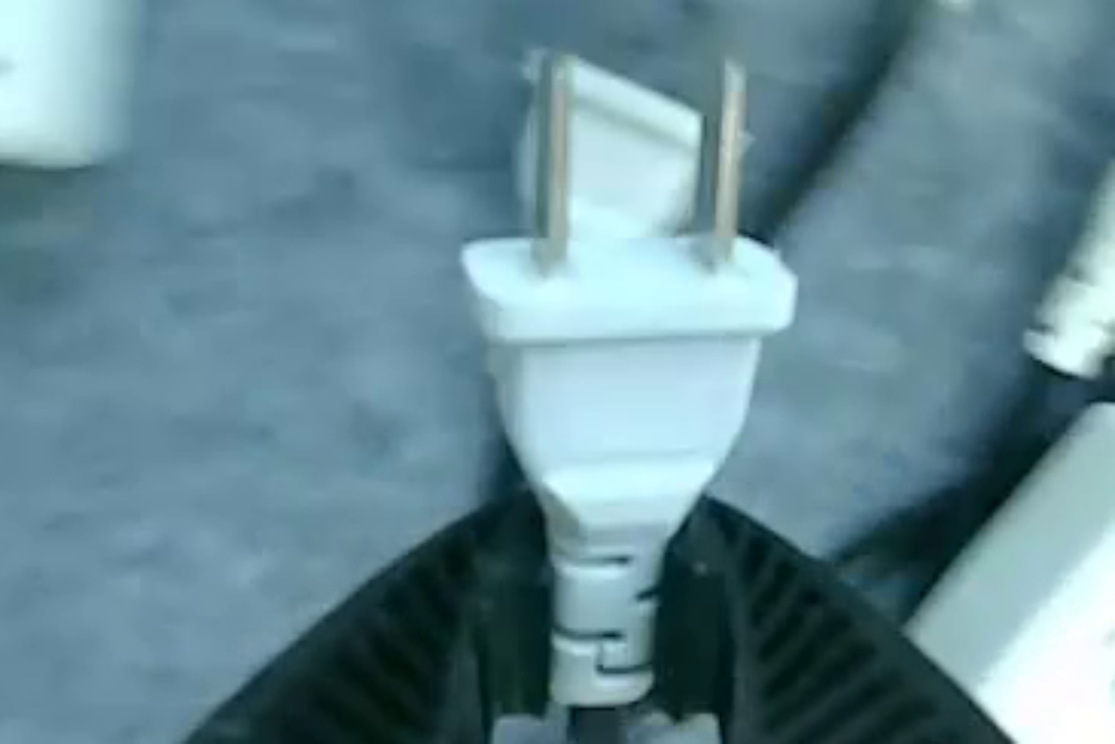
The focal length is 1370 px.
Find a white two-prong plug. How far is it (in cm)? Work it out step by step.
Location: (626, 339)
Opposite edges: (501, 399), (760, 345)
Apparent size = √((760 − 501)² + (399 − 345)²) = 265 px
True size ≈ 2.2 cm
Distance from the camera = focal length × true size ÷ apparent size = 1370 × 2.2 ÷ 265 = 11.4 cm
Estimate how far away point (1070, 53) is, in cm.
16.9
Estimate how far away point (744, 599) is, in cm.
11.3
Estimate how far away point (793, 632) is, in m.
0.109
